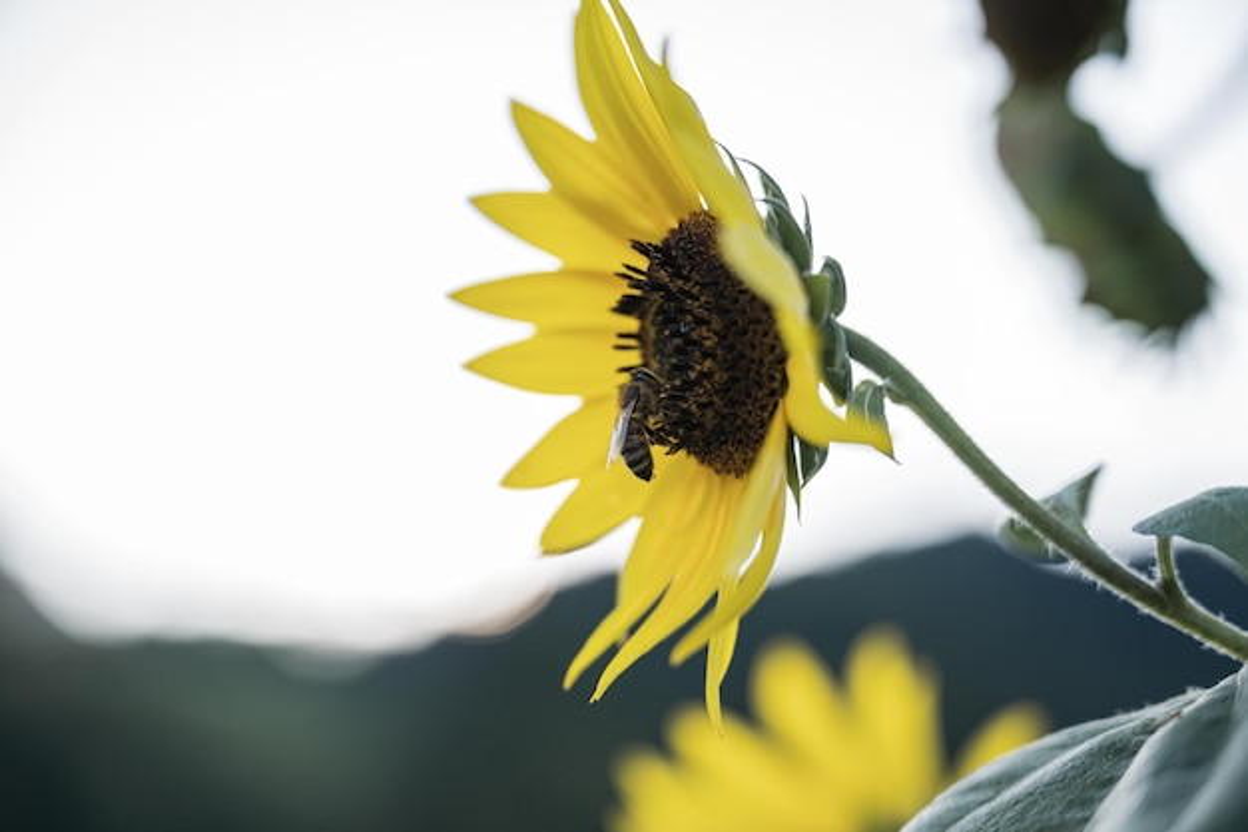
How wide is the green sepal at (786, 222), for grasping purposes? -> 0.5 cm
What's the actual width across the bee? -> 0.4 cm
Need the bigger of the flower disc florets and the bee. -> the flower disc florets
